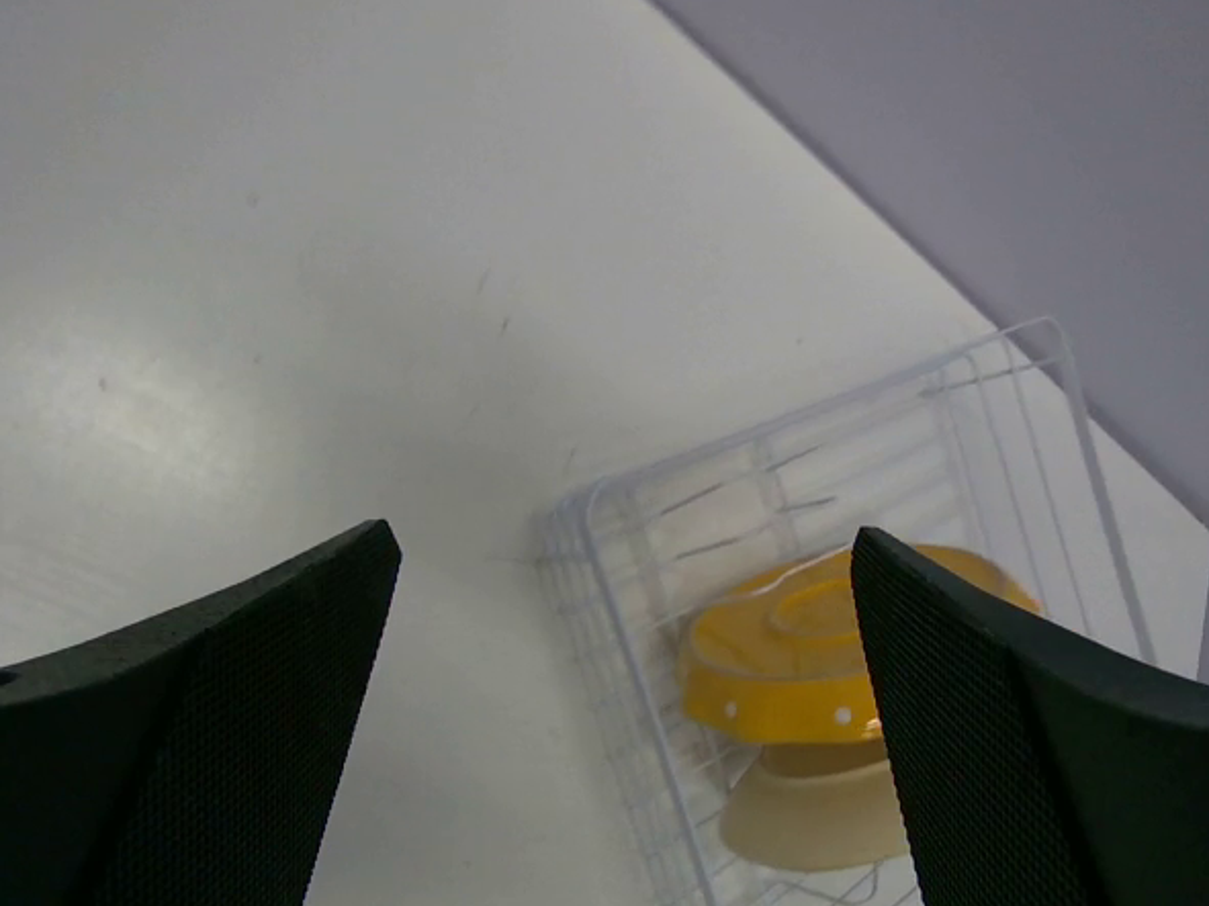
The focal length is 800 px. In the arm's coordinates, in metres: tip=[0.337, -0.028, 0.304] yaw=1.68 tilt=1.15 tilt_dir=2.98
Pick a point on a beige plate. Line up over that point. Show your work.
Beige plate: at (819, 814)
Where the gripper would land: (328, 569)
Gap right in the picture ≈ 0.183 m
Gap up in the picture ≈ -0.102 m
Picture right, in the arm's axes = (cos(yaw), sin(yaw)) = (cos(1.68), sin(1.68)) = (-0.109, 0.994)
Picture up, in the arm's axes = (-sin(yaw), cos(yaw)) = (-0.994, -0.109)
Move = gap right × picture right + gap up × picture up = 0.183 × (-0.109, 0.994) + (-0.102) × (-0.994, -0.109) = (0.081, 0.193) m
Target = tip + move = (0.337, -0.028) + (0.081, 0.193) = (0.418, 0.165) m
Distance to move = √(0.081² + 0.193²) = 0.209 m
Already lined up (within 0.02 m)? 0.209 ≥ 0.02, so no
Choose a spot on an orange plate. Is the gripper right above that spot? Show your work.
Orange plate: at (819, 661)
Where the gripper would land: (328, 569)
Gap right in the picture ≈ 0.203 m
Gap up in the picture ≈ -0.039 m
Picture right, in the arm's axes = (cos(yaw), sin(yaw)) = (cos(1.68), sin(1.68)) = (-0.109, 0.994)
Picture up, in the arm's axes = (-sin(yaw), cos(yaw)) = (-0.994, -0.109)
Move = gap right × picture right + gap up × picture up = 0.203 × (-0.109, 0.994) + (-0.039) × (-0.994, -0.109) = (0.017, 0.206) m
Target = tip + move = (0.337, -0.028) + (0.017, 0.206) = (0.354, 0.178) m
Distance to move = √(0.017² + 0.206²) = 0.207 m
Lined up (within 0.02 m)? 0.207 ≥ 0.02, so no
